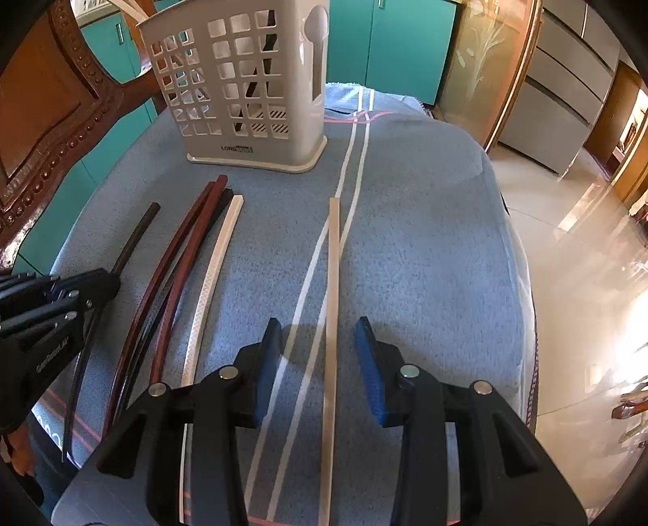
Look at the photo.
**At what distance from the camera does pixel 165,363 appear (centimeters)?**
Its depth is about 11.3 cm.

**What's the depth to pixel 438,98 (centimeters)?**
111.5 cm or so.

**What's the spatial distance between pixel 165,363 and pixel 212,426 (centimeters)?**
Looks like 8.7 cm.

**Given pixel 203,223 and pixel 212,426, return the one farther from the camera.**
That's pixel 203,223.

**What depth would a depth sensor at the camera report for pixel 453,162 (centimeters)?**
It's about 17.7 cm away.

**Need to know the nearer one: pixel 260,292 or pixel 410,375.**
Pixel 410,375 is closer.

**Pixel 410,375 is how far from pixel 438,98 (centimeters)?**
158.6 cm

